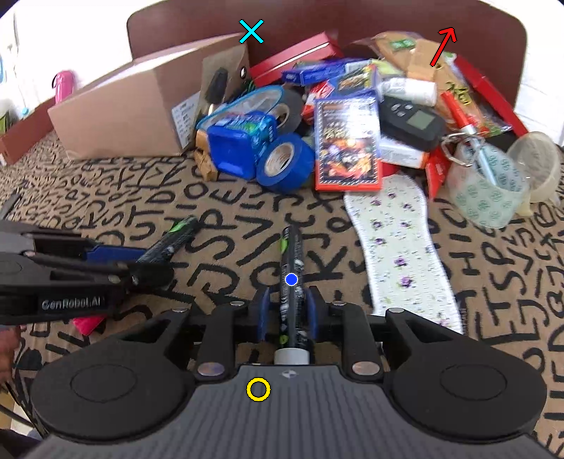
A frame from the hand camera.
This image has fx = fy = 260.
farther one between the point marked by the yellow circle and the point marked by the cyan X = point marked by the cyan X
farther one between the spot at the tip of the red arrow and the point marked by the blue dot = spot at the tip of the red arrow
